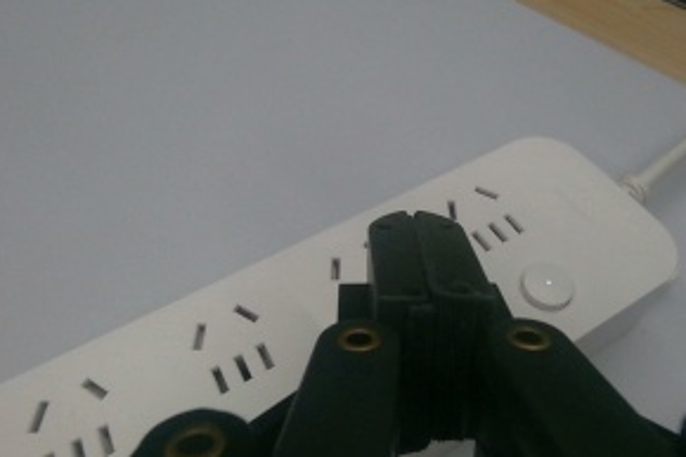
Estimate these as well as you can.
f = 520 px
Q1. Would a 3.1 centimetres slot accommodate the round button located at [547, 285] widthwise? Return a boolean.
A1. True

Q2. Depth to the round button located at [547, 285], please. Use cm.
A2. Approximately 14.6 centimetres.

